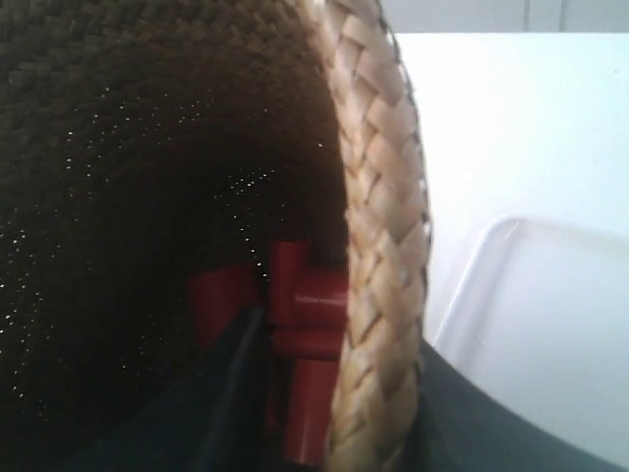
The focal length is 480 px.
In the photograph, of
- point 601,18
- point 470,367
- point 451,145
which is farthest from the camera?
point 601,18

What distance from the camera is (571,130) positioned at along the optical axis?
0.438 metres

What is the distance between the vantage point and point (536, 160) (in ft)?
1.410

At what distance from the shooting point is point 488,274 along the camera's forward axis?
14.99 inches

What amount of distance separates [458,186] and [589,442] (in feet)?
0.717

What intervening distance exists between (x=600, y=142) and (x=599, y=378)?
0.682 ft

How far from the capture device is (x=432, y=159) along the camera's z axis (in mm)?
463

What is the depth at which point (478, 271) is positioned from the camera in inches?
15.13

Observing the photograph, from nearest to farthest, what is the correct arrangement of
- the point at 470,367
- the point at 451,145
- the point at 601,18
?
the point at 470,367, the point at 451,145, the point at 601,18

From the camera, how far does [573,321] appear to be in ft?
1.127

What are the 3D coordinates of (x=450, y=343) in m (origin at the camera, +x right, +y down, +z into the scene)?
(0.101, 0.095, 0.357)

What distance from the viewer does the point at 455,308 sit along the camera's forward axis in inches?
14.66

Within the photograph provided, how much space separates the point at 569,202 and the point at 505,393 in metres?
0.168

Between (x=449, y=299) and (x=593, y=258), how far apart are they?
0.109 meters

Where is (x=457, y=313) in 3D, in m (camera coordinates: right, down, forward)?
(0.110, 0.075, 0.370)

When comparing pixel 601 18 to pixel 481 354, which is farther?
pixel 601 18

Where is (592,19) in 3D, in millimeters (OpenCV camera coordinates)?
(402, -281, 703)

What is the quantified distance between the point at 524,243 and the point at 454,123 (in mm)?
149

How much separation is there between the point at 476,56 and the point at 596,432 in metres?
0.377

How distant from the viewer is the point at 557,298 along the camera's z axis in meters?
0.356

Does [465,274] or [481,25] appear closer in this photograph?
[465,274]

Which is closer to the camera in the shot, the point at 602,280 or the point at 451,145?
the point at 602,280

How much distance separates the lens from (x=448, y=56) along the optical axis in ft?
1.767
